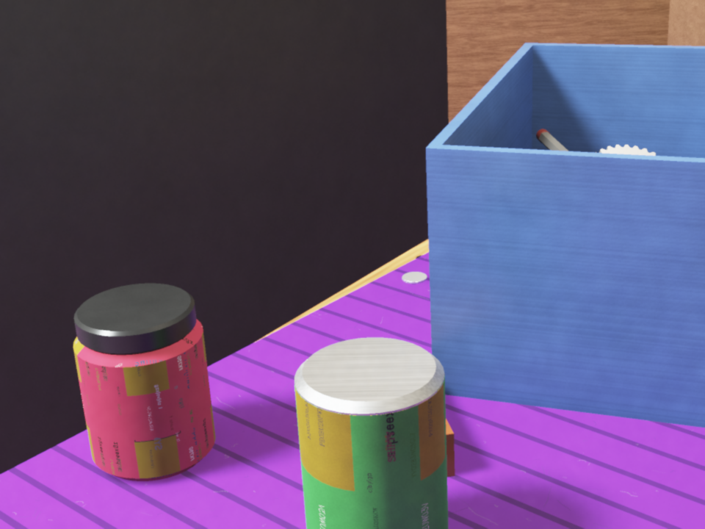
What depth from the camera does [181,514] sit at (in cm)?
62.9

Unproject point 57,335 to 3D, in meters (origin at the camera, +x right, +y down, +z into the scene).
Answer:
(-0.266, 0.064, 1.003)

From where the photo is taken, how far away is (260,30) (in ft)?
3.742

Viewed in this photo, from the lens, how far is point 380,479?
52.8cm

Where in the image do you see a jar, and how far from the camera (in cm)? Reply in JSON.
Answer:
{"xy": [144, 381], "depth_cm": 63.0}

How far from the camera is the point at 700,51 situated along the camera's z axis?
0.880m

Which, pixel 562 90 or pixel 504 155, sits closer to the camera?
pixel 504 155

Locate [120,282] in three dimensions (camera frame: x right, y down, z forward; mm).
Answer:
(-220, 17, 1052)

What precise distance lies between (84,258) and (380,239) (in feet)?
1.564

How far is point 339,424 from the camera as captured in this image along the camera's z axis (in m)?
0.519

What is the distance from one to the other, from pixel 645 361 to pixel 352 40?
27.22 inches

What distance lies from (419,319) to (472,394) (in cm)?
12.6

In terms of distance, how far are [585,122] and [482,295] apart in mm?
294

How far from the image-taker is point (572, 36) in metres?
3.598

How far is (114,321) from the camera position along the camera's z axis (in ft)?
2.082

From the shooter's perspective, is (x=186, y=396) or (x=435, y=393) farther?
(x=186, y=396)

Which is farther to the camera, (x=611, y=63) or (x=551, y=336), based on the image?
(x=611, y=63)

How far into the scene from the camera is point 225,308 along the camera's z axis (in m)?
1.182
